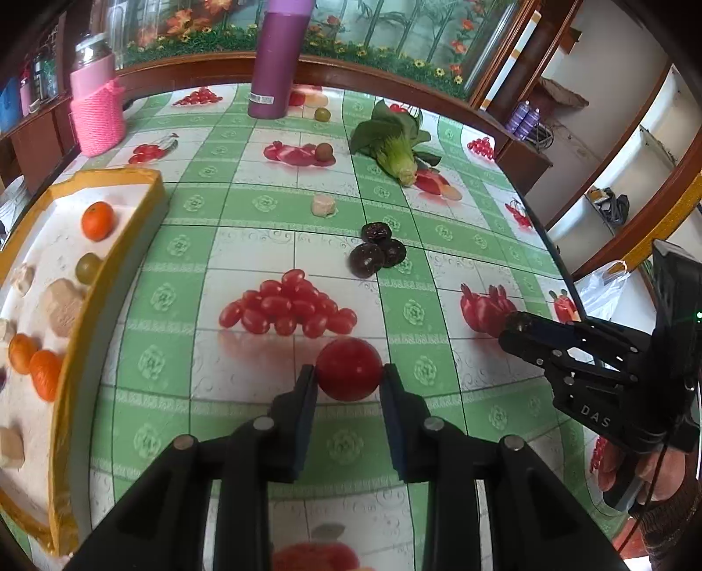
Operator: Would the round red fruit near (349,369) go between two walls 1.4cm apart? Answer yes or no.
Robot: no
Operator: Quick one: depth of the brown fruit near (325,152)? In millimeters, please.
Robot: 276mm
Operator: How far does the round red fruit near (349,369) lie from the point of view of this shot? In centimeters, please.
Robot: 10.4cm
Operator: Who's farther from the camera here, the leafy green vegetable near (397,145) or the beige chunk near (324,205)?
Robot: the leafy green vegetable
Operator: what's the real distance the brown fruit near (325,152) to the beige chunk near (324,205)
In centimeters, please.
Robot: 10.2cm
